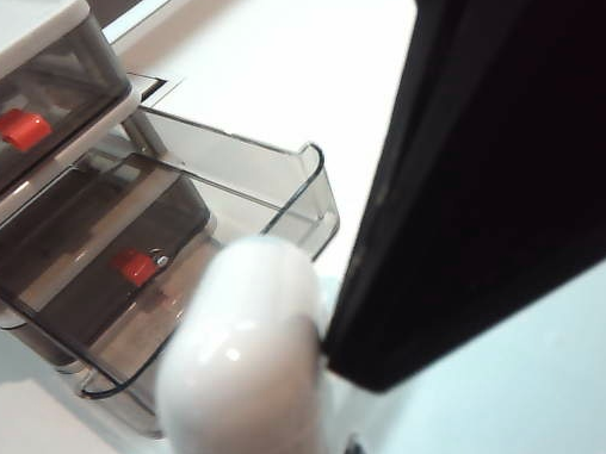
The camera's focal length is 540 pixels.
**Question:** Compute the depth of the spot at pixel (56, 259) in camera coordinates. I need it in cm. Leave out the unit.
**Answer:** 29.4

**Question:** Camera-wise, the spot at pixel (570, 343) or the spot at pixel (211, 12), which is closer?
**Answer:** spot at pixel (570, 343)

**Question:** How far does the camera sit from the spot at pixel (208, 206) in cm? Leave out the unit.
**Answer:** 38.1

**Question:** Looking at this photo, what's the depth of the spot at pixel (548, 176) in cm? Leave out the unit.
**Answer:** 6.4

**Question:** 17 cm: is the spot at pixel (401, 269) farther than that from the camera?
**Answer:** no

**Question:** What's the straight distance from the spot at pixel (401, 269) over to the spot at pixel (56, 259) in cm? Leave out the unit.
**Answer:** 26.4

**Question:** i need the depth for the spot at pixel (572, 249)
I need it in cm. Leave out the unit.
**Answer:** 6.6

